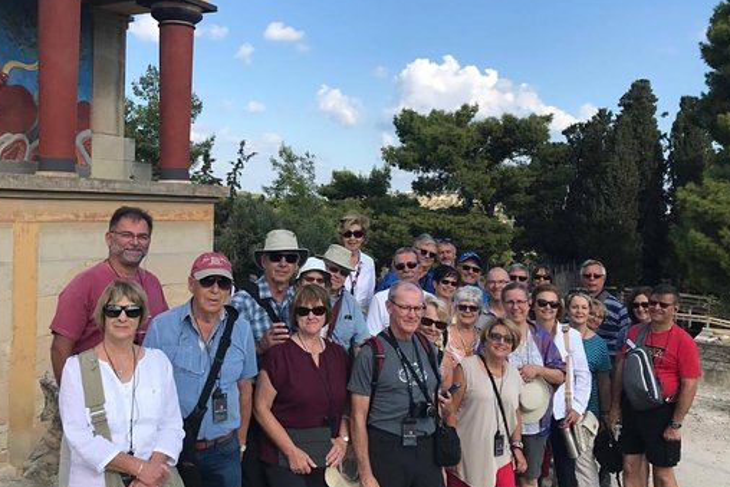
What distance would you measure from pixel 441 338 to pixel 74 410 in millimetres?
2389

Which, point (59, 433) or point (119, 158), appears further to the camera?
point (119, 158)

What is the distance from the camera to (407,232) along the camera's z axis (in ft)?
82.5

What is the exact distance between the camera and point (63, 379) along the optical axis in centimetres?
266

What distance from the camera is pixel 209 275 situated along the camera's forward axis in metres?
3.21

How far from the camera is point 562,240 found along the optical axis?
93.3 feet

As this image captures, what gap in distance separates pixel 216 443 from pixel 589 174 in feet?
87.8

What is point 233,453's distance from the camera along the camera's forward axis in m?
3.32

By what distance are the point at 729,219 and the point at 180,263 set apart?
52.3 feet

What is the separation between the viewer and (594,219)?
26355mm

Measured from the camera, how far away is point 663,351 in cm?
493

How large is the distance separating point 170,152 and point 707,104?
19.1 meters

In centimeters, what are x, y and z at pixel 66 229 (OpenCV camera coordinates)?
(-331, -16, 717)

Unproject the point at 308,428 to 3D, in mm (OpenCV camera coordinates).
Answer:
(-305, 989, 3509)

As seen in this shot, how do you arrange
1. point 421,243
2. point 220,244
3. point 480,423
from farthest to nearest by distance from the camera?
point 220,244 > point 421,243 > point 480,423

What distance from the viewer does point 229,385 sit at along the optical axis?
328 centimetres

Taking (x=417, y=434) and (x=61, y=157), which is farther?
(x=61, y=157)

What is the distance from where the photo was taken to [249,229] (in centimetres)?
1708

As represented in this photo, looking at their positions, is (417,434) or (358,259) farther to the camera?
(358,259)

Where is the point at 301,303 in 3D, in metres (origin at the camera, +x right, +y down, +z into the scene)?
(-0.34, 0.32, 3.48)

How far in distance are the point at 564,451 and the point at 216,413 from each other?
300 cm

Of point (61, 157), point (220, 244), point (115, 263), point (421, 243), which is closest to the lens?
point (115, 263)

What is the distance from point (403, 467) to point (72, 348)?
1.90m
